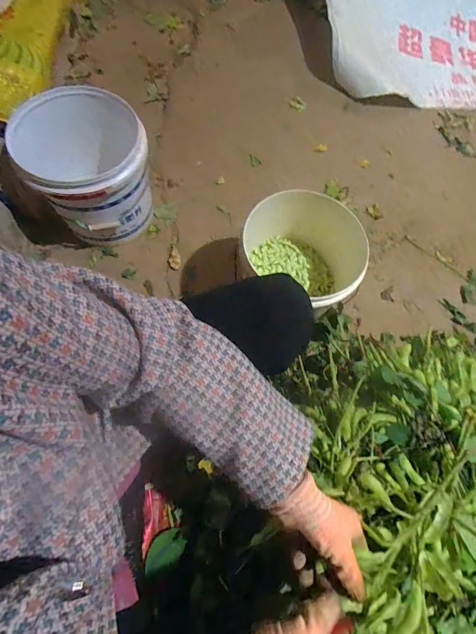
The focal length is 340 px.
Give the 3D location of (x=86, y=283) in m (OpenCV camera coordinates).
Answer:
(-0.137, -0.031, 0.316)

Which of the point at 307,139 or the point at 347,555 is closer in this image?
the point at 347,555

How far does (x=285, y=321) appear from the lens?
440mm

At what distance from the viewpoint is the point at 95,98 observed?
704 mm

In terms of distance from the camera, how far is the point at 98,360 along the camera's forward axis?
0.906ft

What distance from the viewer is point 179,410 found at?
1.151 ft

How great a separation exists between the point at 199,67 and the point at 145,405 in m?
1.128

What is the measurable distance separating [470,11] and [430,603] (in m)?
1.796

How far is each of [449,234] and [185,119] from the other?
2.808 ft

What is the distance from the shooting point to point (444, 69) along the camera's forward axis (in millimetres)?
1134

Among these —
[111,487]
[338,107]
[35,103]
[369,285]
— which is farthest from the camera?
[338,107]

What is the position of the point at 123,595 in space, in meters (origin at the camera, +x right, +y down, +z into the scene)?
(-0.128, 0.313, 0.406)

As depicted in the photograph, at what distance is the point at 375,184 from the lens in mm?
981

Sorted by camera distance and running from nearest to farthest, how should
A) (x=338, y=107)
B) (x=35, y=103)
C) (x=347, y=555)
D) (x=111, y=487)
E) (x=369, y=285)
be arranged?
1. (x=111, y=487)
2. (x=347, y=555)
3. (x=35, y=103)
4. (x=369, y=285)
5. (x=338, y=107)

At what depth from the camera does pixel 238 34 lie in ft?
4.244

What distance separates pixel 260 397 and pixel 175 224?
25.87 inches

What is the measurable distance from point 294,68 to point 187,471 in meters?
1.139

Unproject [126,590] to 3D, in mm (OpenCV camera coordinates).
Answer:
(-126, 312, 412)

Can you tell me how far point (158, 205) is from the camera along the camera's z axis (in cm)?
90.3

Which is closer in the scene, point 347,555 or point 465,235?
point 347,555

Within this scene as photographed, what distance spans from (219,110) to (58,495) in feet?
3.614

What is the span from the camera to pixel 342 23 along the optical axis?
1090 mm
